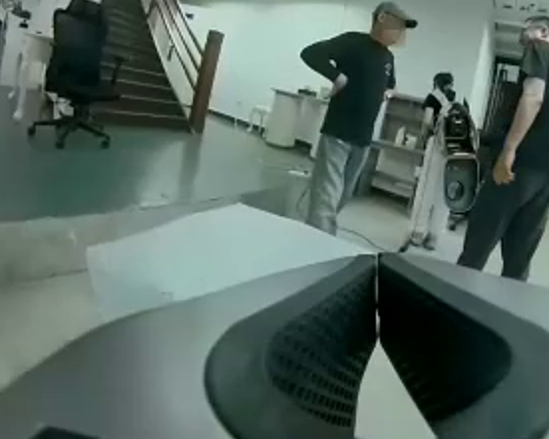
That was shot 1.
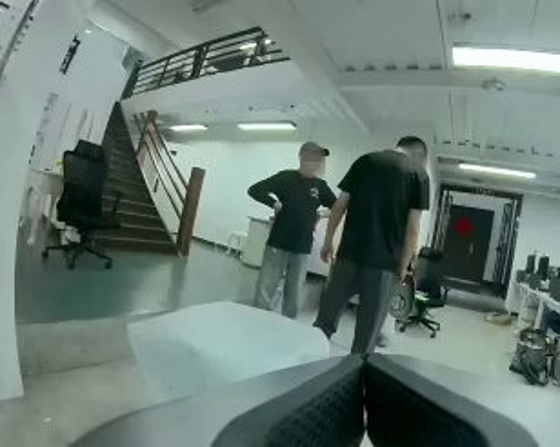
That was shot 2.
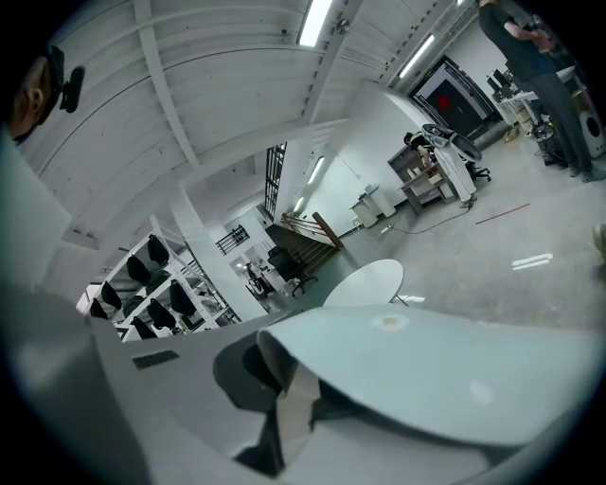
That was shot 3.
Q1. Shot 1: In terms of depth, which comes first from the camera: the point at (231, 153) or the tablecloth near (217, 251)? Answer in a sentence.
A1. Between the point at (231, 153) and the tablecloth near (217, 251), the one closer to the camera is the tablecloth near (217, 251).

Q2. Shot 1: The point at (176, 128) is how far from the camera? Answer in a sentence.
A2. The point at (176, 128) appears at a camera distance of 3.73 m.

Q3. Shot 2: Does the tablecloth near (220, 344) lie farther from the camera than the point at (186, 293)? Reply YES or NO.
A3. NO

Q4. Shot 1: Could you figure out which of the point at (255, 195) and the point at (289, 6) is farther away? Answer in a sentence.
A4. Between the point at (255, 195) and the point at (289, 6), the more distant from the lens is the point at (289, 6).

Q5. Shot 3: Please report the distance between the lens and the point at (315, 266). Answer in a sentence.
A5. As far as I can tell, the point at (315, 266) is 3.84 m from the camera.

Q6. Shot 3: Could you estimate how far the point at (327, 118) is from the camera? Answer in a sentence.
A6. The range from the camera to the point at (327, 118) is 2.41 m.

